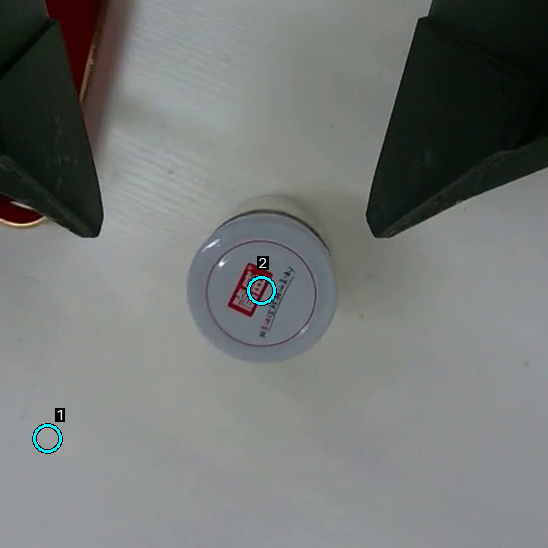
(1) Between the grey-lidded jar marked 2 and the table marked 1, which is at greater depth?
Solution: The table.
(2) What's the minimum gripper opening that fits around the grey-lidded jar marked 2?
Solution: 6.3 cm.
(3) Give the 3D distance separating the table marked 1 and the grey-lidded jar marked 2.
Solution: 23.2 cm.
